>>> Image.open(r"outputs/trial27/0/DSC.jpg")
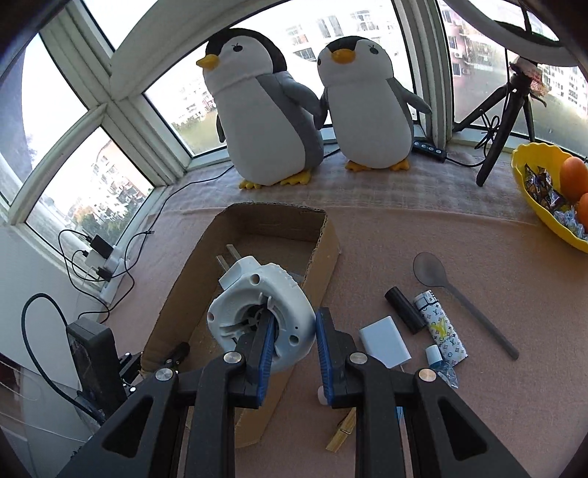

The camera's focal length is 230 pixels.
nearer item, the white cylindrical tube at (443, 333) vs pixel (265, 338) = Pixel (265, 338)
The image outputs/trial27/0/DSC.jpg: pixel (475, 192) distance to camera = 0.244 m
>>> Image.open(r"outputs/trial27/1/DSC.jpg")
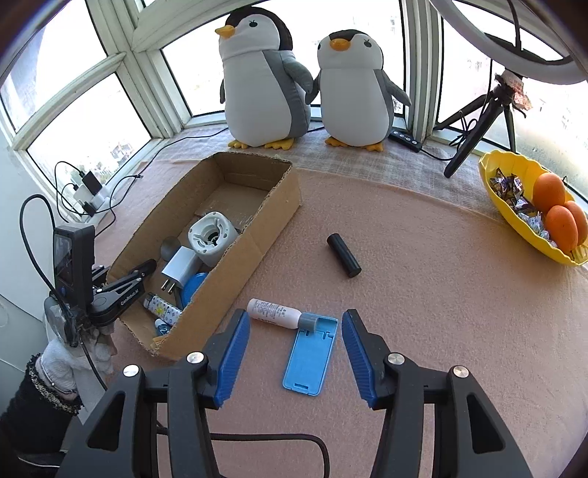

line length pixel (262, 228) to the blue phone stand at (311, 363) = 0.145 m
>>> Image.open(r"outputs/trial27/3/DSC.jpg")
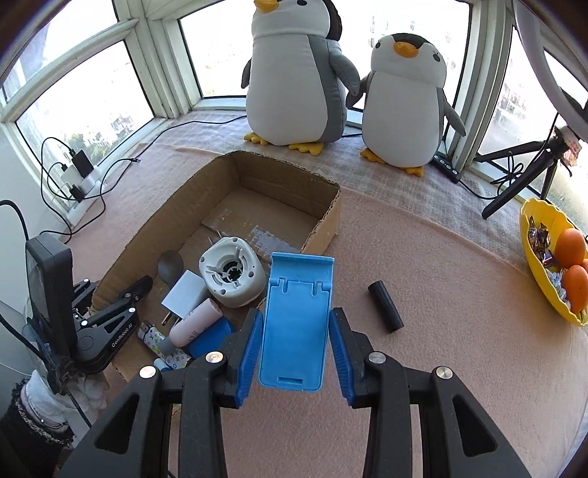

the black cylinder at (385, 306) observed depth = 0.194 m
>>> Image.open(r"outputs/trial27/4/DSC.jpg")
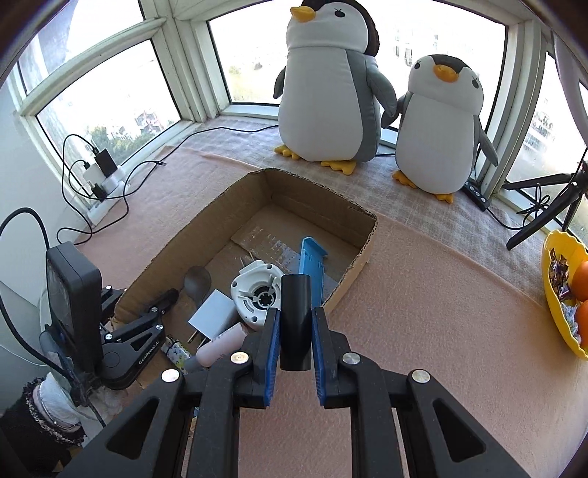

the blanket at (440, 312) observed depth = 0.201 m
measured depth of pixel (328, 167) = 0.363 m
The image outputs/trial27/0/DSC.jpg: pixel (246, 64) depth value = 0.254 m
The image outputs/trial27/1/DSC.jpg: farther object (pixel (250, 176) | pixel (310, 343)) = Pixel (250, 176)
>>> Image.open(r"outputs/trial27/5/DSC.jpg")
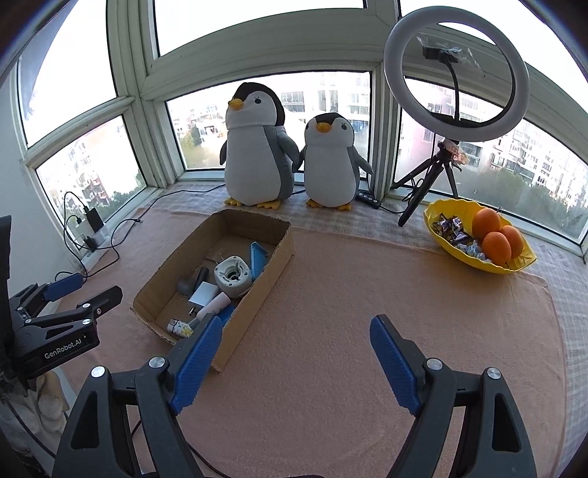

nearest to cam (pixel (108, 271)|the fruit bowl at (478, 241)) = The fruit bowl at (478, 241)
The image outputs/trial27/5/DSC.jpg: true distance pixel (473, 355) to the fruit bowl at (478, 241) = 0.240 m
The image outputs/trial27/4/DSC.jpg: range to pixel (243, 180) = 0.270 m
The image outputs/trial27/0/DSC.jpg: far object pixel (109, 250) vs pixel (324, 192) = Pixel (109, 250)
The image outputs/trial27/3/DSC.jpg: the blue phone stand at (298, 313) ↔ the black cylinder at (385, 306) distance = 0.118 m
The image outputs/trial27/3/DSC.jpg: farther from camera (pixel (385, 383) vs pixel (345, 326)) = Pixel (345, 326)
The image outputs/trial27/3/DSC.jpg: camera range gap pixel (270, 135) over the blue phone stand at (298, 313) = 0.244 m
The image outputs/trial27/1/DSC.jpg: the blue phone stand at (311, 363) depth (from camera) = 0.187 m
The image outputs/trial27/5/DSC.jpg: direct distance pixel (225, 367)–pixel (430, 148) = 0.605 m
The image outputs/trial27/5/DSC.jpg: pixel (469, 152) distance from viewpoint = 0.406 m
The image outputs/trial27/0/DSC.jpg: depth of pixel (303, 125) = 0.332 m
